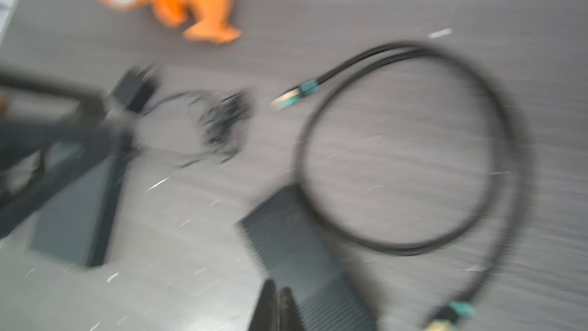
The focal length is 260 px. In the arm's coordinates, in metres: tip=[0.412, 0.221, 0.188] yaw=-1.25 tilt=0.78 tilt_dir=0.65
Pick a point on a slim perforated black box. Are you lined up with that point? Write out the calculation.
Slim perforated black box: at (300, 262)
Going straight down, the gripper lands at: (330, 254)
Error right in the picture ≈ -0.028 m
Error up in the picture ≈ -0.008 m
Picture right, in the arm's axes = (cos(yaw), sin(yaw)) = (cos(-1.25), sin(-1.25)) = (0.315, -0.949)
Picture up, in the arm's axes = (-sin(yaw), cos(yaw)) = (0.949, 0.315)
Move = error right · picture right + error up · picture up = -0.028 · (0.315, -0.949) + (-0.008) · (0.949, 0.315) = (-0.016, 0.024) m
Goal = tip + move = (0.412, 0.221) + (-0.016, 0.024) = (0.396, 0.245) m
Distance to move = √((-0.016)² + 0.024²) = 0.029 m
Lined up (within 0.02 m)? 0.029 ≥ 0.02, so no
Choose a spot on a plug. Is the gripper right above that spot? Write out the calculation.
Plug: at (137, 87)
Going straight down, the gripper lands at: (330, 254)
Error right in the picture ≈ -0.231 m
Error up in the picture ≈ 0.183 m
Picture right, in the arm's axes = (cos(yaw), sin(yaw)) = (cos(-1.25), sin(-1.25)) = (0.315, -0.949)
Picture up, in the arm's axes = (-sin(yaw), cos(yaw)) = (0.949, 0.315)
Move = error right · picture right + error up · picture up = -0.231 · (0.315, -0.949) + 0.183 · (0.949, 0.315) = (0.101, 0.277) m
Goal = tip + move = (0.412, 0.221) + (0.101, 0.277) = (0.513, 0.498) m
Distance to move = √(0.101² + 0.277²) = 0.295 m
Lined up (within 0.02 m)? 0.295 ≥ 0.02, so no
